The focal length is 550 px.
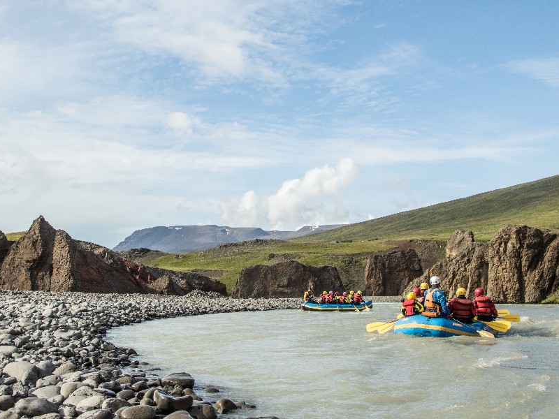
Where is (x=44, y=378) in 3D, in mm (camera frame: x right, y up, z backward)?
(-5078, -3645, -11949)

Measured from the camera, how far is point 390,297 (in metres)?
59.4

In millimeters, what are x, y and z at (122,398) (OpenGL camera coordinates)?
(-3005, -3622, -10606)

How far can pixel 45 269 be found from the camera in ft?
141

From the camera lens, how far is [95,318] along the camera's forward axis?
85.8ft

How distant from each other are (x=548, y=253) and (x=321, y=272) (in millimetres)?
23508

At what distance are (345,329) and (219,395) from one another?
15845 millimetres

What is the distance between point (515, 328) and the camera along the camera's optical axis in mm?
27231

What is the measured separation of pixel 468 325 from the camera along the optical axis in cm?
2344

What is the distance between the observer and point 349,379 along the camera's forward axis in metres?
14.4

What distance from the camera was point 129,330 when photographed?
2541cm

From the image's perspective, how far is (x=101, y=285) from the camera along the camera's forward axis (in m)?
44.7

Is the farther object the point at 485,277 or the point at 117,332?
the point at 485,277

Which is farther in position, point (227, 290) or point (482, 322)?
point (227, 290)

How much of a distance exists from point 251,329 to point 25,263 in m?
23.9

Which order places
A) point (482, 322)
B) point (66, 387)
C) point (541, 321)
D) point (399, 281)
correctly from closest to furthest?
1. point (66, 387)
2. point (482, 322)
3. point (541, 321)
4. point (399, 281)

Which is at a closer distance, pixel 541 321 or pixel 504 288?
pixel 541 321

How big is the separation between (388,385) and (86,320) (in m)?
15.5

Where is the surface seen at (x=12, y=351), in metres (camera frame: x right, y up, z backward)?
(-7.29, -3.88, -15.10)

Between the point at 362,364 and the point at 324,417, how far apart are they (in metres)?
6.36

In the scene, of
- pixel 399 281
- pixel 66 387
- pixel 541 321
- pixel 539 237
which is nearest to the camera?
pixel 66 387

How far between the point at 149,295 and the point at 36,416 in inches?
1524

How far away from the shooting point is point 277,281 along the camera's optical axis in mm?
59061
